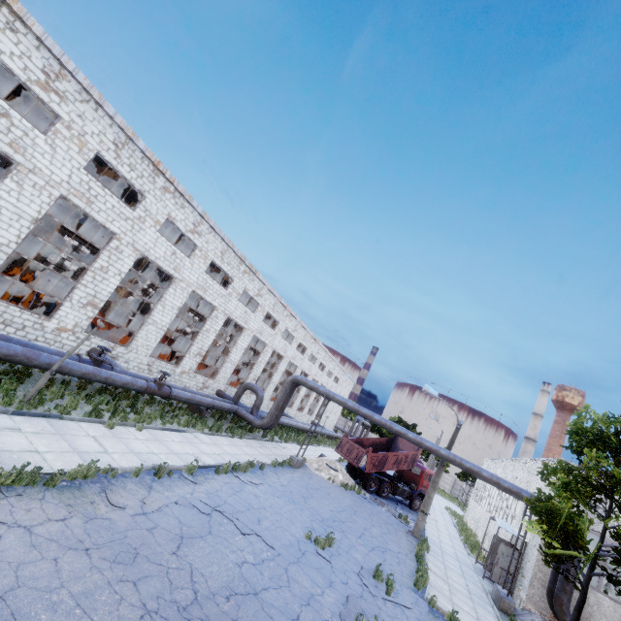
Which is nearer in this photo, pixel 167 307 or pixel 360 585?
pixel 360 585

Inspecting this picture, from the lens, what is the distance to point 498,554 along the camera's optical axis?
1839cm

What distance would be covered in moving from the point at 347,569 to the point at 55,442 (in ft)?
32.6

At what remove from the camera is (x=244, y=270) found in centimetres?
2495

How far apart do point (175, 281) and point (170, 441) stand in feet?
33.6

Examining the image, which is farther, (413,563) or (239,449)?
(239,449)

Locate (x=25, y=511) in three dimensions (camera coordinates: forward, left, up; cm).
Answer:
(594, 545, -385)

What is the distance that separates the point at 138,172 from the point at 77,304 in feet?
24.1

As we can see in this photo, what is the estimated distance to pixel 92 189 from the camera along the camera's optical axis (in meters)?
14.5

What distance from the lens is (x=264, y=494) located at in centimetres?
1302

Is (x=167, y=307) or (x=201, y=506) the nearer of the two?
(x=201, y=506)

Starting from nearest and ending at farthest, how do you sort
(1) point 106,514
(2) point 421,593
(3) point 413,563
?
(1) point 106,514 → (2) point 421,593 → (3) point 413,563

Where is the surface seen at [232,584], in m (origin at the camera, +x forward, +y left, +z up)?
(6.93, 1.74, -6.12)

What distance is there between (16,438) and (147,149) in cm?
1377

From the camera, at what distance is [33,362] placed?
1080 cm

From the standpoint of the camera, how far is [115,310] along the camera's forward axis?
35.2 meters

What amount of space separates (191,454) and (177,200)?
45.2 feet

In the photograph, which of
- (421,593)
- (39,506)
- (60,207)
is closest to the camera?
(39,506)

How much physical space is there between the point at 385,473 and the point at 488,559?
31.4ft

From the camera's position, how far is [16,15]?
10.8 meters

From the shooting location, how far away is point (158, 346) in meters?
24.2

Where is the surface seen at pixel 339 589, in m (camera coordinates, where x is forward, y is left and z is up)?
(8.99, -0.83, -8.08)

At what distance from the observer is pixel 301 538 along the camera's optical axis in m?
10.9
